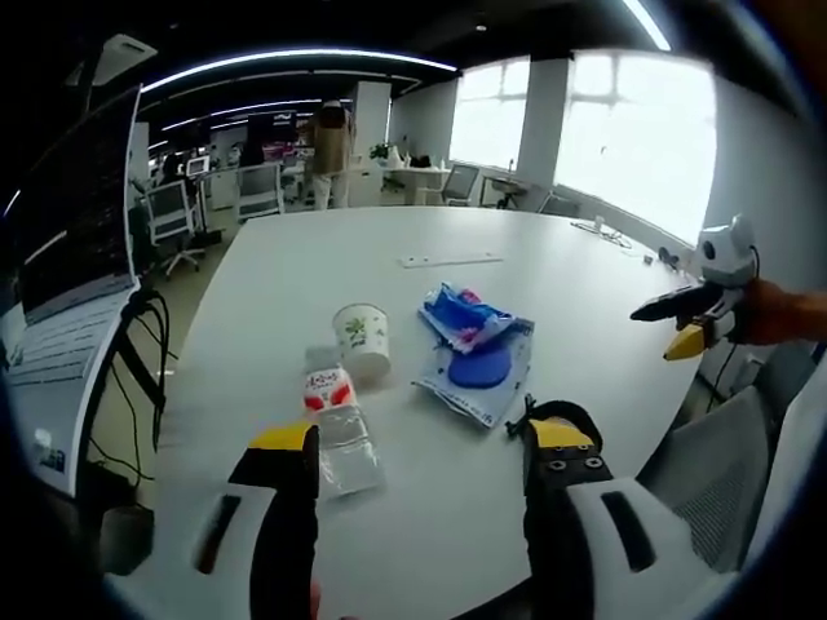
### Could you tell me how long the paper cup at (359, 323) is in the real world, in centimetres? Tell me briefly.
9.4 cm, roughly.

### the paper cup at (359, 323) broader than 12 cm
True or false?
false

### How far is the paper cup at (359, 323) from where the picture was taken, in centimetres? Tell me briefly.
The depth is 31.5 cm.

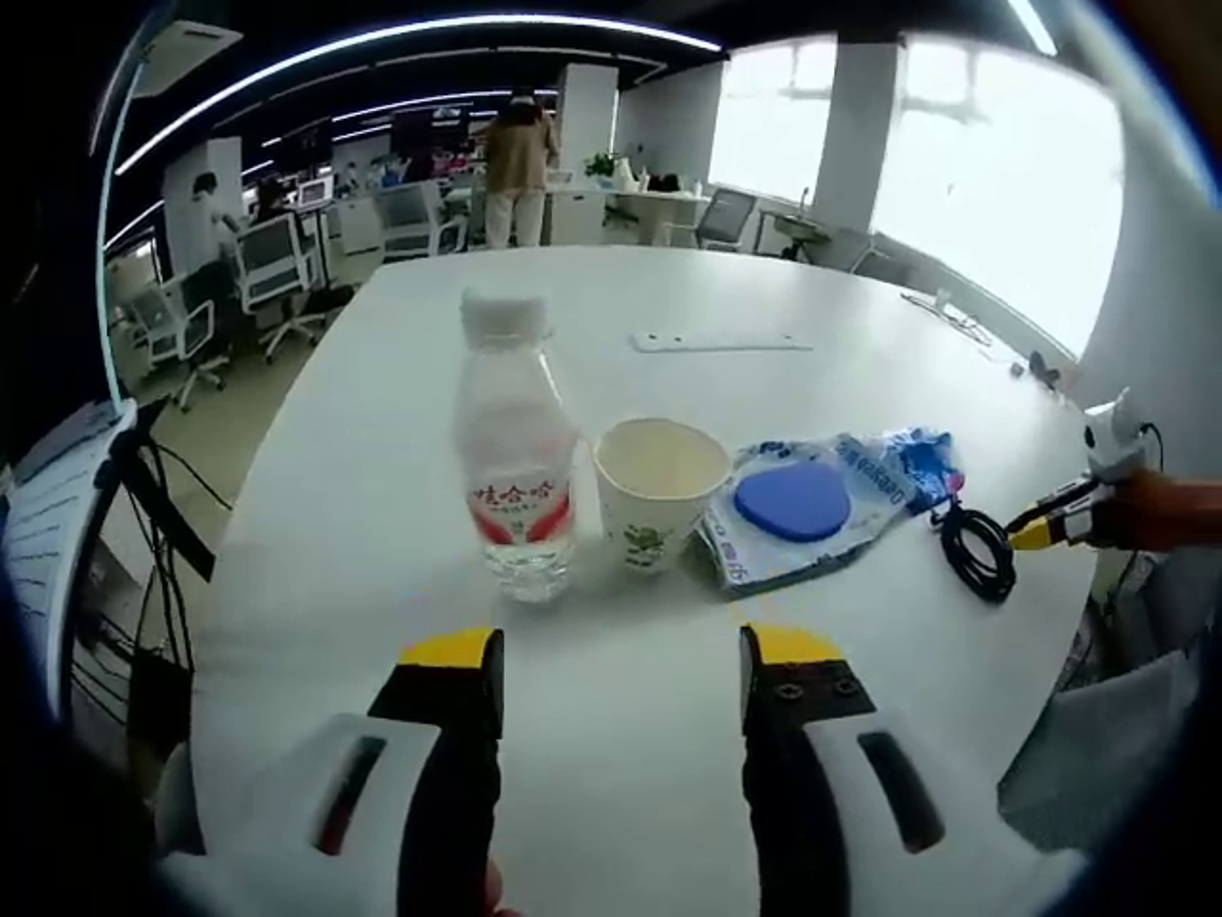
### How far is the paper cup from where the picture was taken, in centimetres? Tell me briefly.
The depth is 24.2 cm.

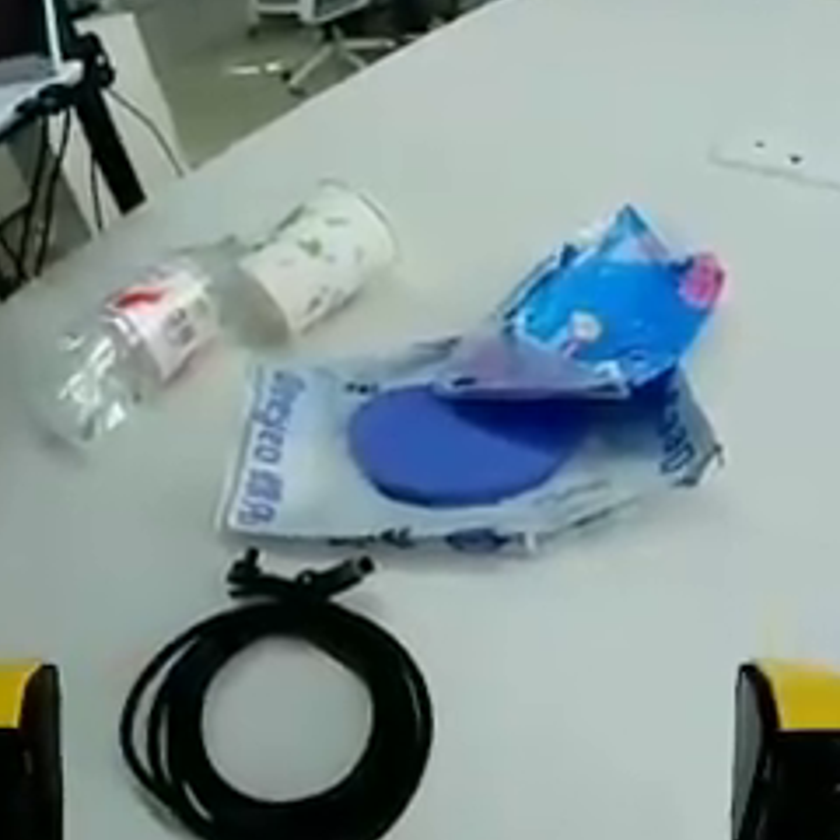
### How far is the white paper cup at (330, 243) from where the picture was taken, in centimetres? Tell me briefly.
The depth is 40.4 cm.

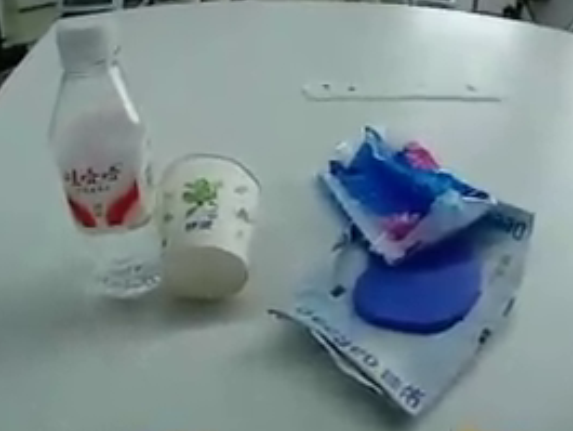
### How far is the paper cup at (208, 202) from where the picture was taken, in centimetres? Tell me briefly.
The depth is 27.1 cm.

